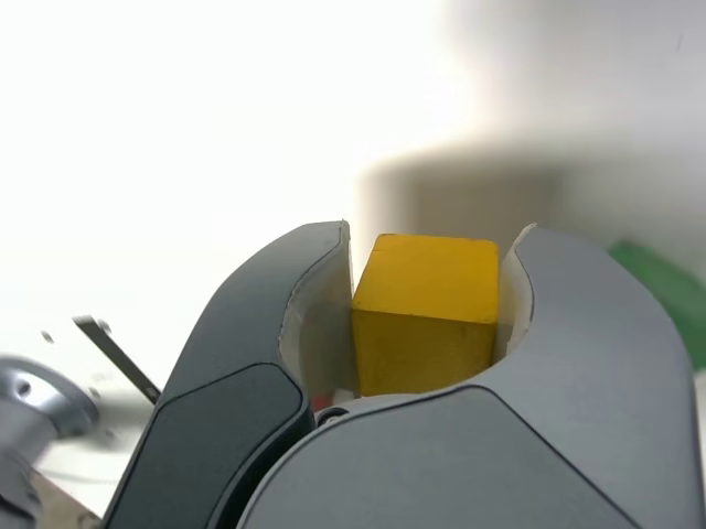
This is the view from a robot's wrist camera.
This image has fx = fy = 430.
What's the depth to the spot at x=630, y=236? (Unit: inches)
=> The spot at x=630, y=236 has a depth from the camera of 7.1 inches.
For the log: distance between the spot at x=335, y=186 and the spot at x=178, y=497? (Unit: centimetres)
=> A string stretched from the spot at x=335, y=186 to the spot at x=178, y=497 would measure 15.4 centimetres.
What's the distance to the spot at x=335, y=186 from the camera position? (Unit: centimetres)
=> The range from the camera to the spot at x=335, y=186 is 19.5 centimetres.
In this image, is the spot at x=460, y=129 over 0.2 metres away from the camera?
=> No
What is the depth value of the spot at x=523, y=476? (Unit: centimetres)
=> The distance from the camera to the spot at x=523, y=476 is 5.1 centimetres.
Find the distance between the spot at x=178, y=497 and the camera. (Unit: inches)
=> The spot at x=178, y=497 sits 2.3 inches from the camera.
